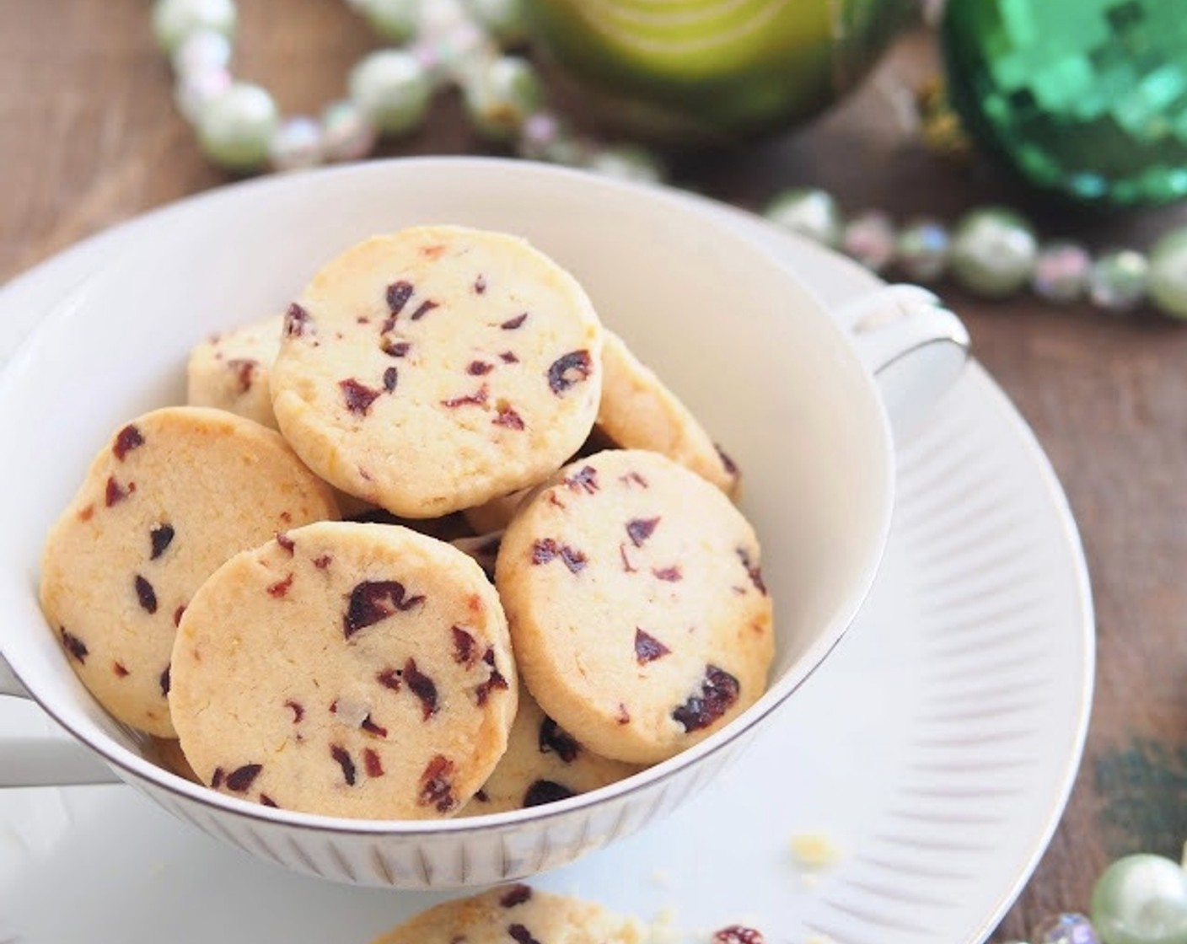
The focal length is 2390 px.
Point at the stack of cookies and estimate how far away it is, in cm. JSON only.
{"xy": [386, 595], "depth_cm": 29.3}
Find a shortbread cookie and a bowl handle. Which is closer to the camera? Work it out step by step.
Shortbread cookie: pixel (346, 673), depth ~ 29.4 cm
Bowl handle: pixel (907, 348), depth ~ 33.0 cm
Comparison: 29.4 < 33.0
Answer: shortbread cookie
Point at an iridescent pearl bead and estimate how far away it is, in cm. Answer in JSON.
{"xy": [992, 252], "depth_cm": 42.9}
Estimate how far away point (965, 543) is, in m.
0.359
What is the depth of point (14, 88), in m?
0.475
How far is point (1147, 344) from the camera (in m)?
0.430
